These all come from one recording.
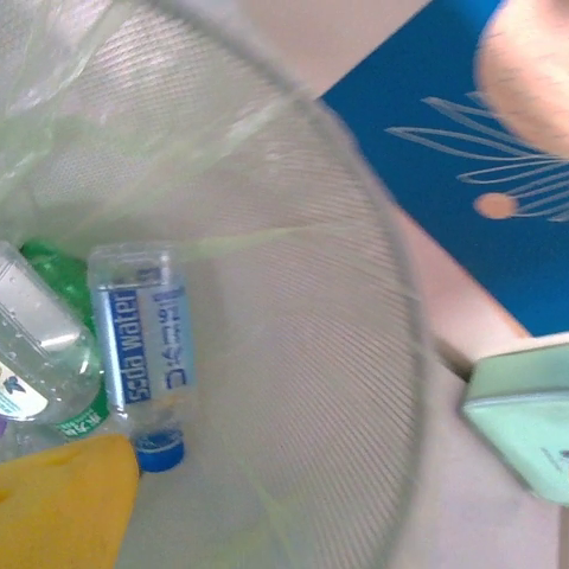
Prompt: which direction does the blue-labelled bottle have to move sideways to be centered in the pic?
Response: right

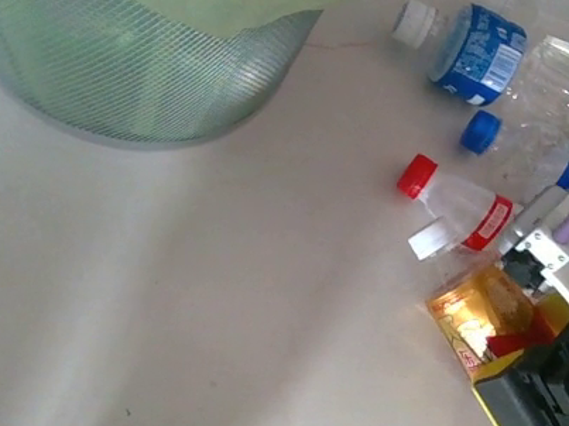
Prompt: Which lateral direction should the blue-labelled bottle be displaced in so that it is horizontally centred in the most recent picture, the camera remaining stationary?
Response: left

